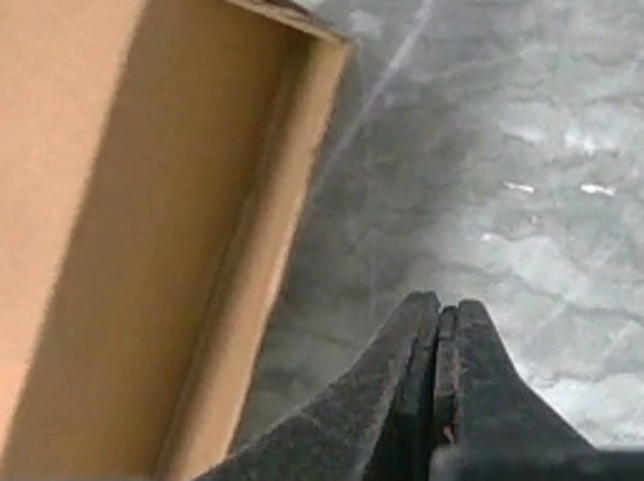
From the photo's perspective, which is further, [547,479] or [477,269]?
[477,269]

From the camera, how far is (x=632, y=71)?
189 mm

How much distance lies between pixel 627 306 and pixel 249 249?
8.1 centimetres

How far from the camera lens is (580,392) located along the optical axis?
0.20 m

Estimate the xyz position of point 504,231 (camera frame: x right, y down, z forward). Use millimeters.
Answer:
(39, -2, 205)

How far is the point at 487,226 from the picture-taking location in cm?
20.7

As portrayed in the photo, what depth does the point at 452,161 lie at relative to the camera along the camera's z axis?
21.1 cm

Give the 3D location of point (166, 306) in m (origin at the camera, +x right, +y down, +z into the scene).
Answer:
(-0.033, 0.014, 0.227)

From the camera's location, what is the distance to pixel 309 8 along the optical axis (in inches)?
9.12

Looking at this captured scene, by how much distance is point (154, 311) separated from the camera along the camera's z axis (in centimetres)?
22.4

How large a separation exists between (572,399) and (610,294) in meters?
0.02

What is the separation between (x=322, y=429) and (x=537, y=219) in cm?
11.5

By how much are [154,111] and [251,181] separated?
0.03 meters

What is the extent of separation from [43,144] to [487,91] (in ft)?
0.29

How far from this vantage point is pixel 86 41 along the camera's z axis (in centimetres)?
19.6

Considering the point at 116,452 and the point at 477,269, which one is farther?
the point at 116,452

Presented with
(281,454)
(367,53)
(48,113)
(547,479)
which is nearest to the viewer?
(547,479)

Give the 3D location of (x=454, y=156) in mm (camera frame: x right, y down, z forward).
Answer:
(29, -18, 211)

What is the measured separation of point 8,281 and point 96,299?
1.7 centimetres

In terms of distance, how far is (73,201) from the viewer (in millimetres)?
198

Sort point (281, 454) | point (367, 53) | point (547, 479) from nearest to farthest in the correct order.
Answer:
point (547, 479) < point (281, 454) < point (367, 53)

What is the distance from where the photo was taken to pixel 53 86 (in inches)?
7.92

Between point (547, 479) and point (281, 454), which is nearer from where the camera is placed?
point (547, 479)
